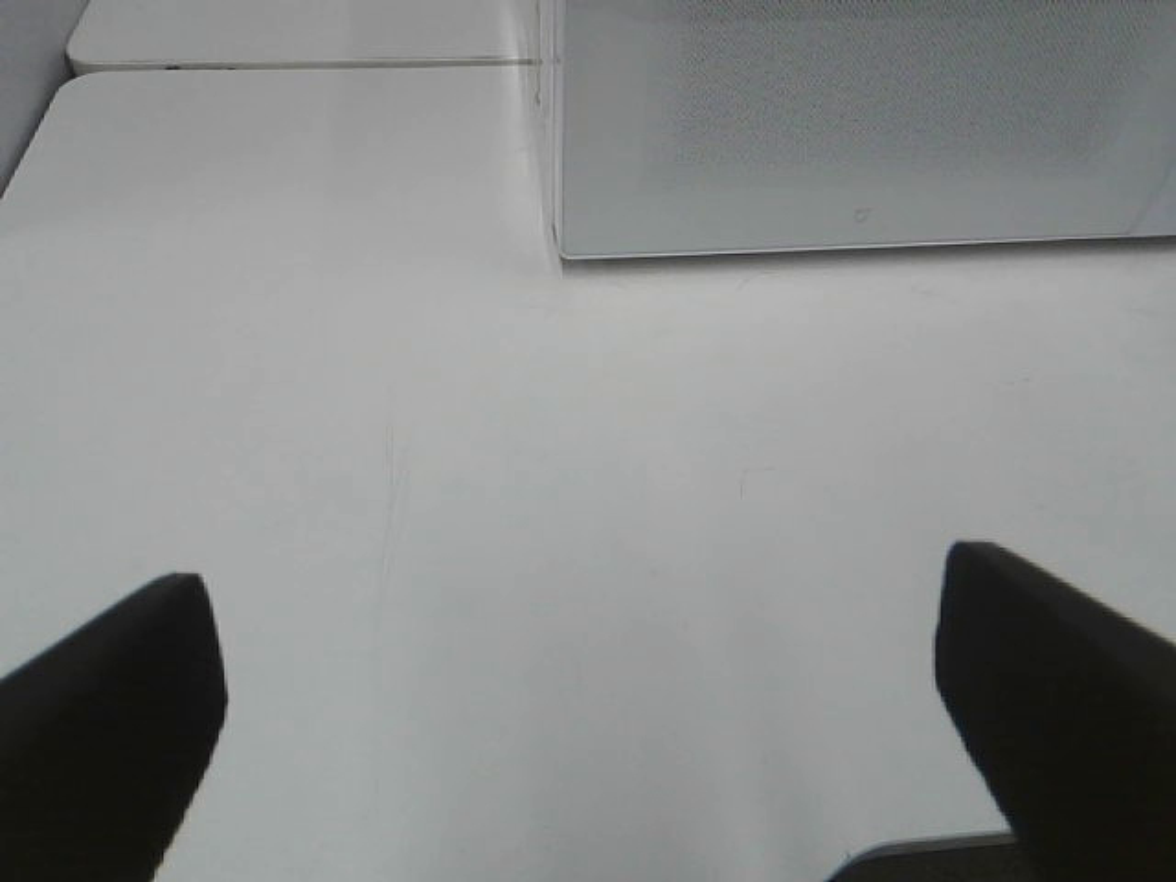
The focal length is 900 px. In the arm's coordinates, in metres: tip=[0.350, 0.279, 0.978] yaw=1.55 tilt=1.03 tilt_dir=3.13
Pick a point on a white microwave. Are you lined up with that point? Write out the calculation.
White microwave: pixel (717, 127)
Where the gripper would land if it went straight down: below the picture
Error right in the picture ~ 0.072 m
Error up in the picture ~ 0.357 m
Picture right, in the arm's axes = (cos(yaw), sin(yaw)) = (cos(1.55), sin(1.55)) = (0.021, 1.000)
Picture up, in the arm's axes = (-sin(yaw), cos(yaw)) = (-1.000, 0.021)
Move = error right * picture right + error up * picture up = 0.072 * (0.021, 1.000) + 0.357 * (-1.000, 0.021) = (-0.355, 0.079) m
New position = tip + move = (0.350, 0.279) + (-0.355, 0.079) = (-0.005, 0.358) m
Length of the move = sqrt((-0.355)**2 + 0.079**2) = 0.364 m
Lined up (within 0.02 m)? 0.364 >= 0.02, so no
